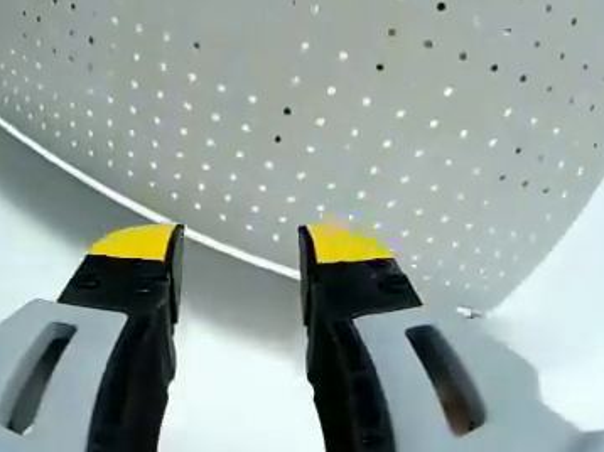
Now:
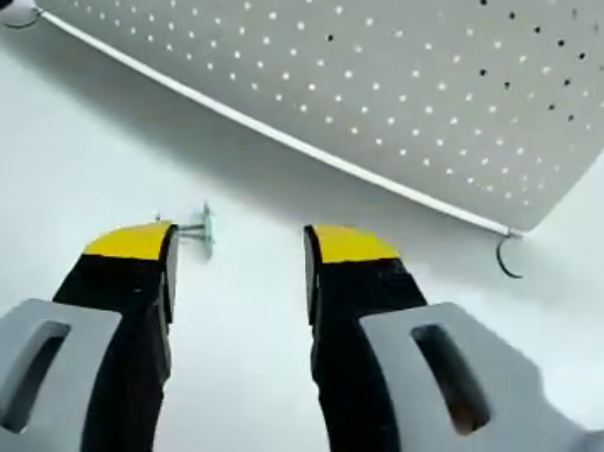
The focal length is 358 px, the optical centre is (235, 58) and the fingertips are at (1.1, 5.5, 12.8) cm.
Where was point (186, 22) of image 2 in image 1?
[125, 130]
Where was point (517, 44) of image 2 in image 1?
[485, 130]
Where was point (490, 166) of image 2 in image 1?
[460, 248]
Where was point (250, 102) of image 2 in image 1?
[197, 205]
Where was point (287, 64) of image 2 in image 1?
[234, 167]
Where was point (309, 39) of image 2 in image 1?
[255, 141]
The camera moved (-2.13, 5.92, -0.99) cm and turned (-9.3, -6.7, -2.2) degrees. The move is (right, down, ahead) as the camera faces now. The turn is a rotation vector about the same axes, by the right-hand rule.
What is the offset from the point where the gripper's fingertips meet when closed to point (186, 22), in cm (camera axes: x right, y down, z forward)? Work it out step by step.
Match in image 1: (125, 130)
Lens distortion: too large to triangulate
Estimated depth ≈ 35.0 cm
Right of the camera = (x - centre x) · depth / focal length = (186 - 235) · 35.0 / 358 = -4.8 cm
Down from the camera = (y - centre y) · depth / focal length = (22 - 58) · 35.0 / 358 = -3.5 cm
Offset = (right, down, depth) - fingertips = (-4.8, -3.5, 35.0) - (1.1, 5.5, 12.8) = (-5.9, -9.0, 22.2) cm
Between the fingers? no
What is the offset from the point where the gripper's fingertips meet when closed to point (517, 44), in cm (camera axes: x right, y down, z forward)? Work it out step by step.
Match in image 1: (485, 130)
Lens distortion: too large to triangulate
Estimated depth ≈ 20.9 cm
Right of the camera ≈ 21.3 cm
Down from the camera ≈ -1.1 cm
Offset = (right, down, depth) - fingertips = (21.3, -1.1, 20.9) - (1.1, 5.5, 12.8) = (20.2, -6.6, 8.1) cm
Between the fingers? no
